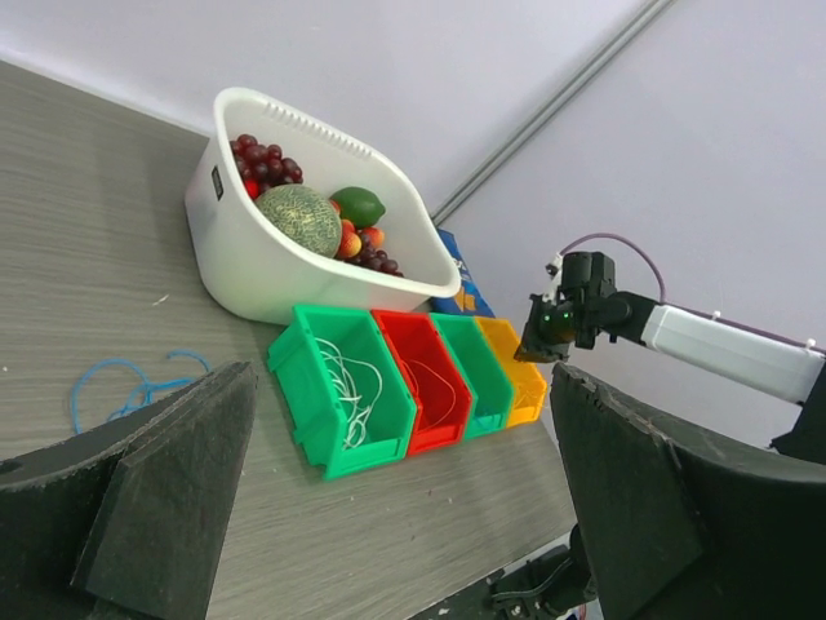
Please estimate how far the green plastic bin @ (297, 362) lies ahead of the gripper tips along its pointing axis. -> 22.6cm
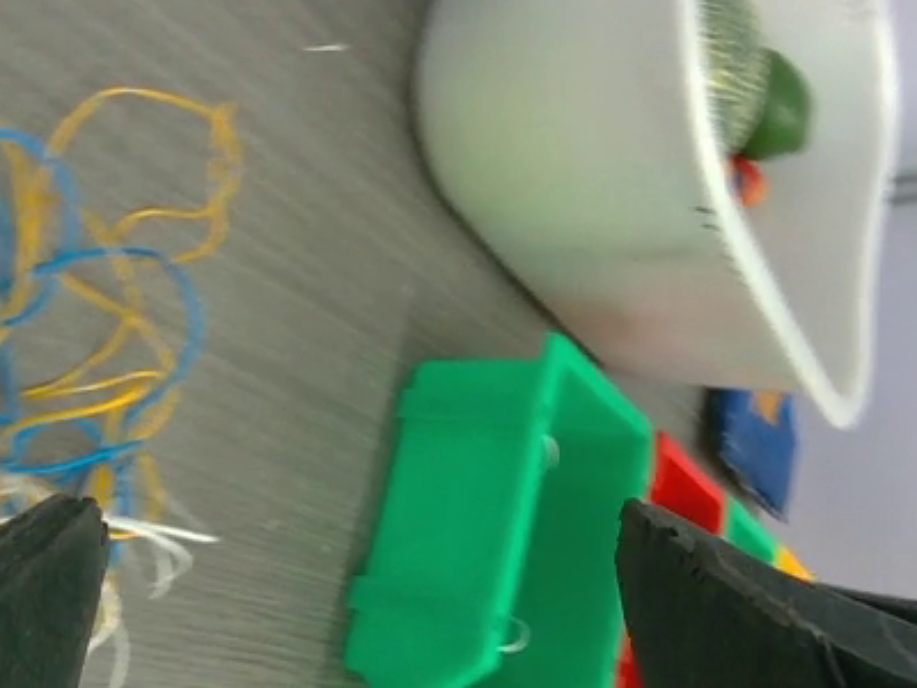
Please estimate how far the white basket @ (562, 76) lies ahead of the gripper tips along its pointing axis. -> 25.0cm
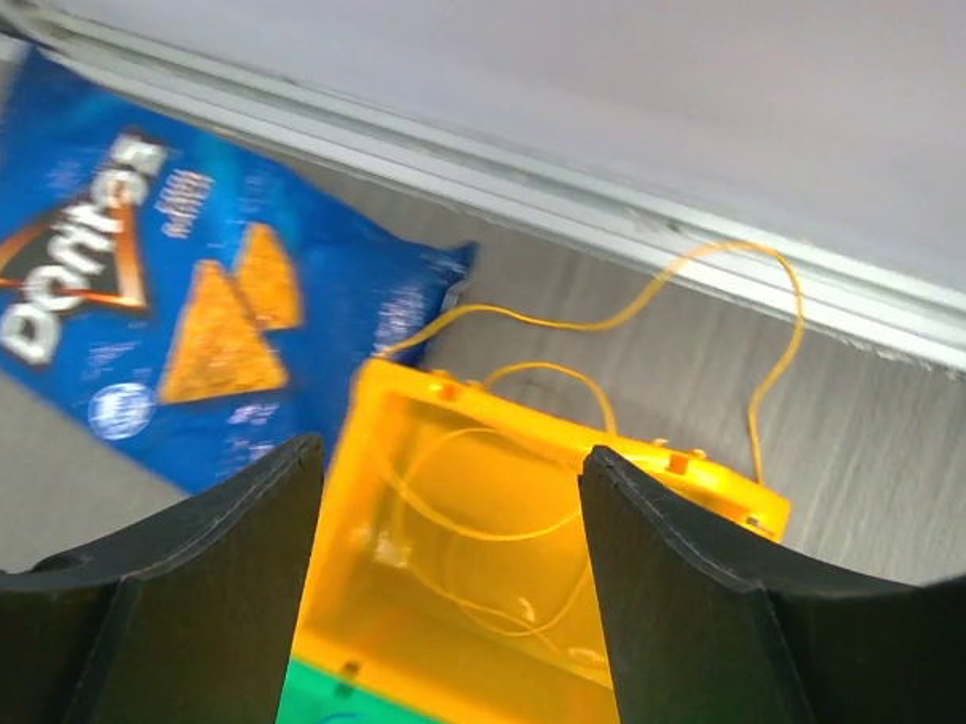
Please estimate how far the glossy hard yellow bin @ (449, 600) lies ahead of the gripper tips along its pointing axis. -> 3.1cm
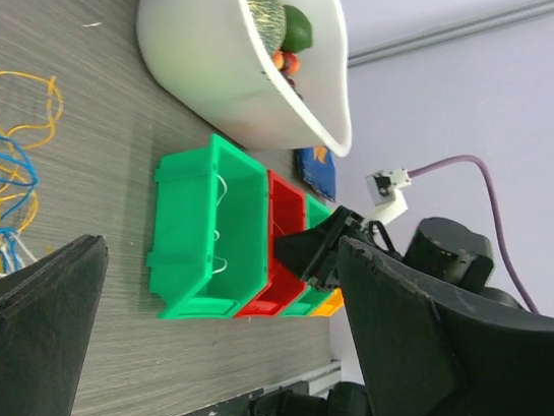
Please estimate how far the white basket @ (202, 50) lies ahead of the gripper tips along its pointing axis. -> 26.9cm
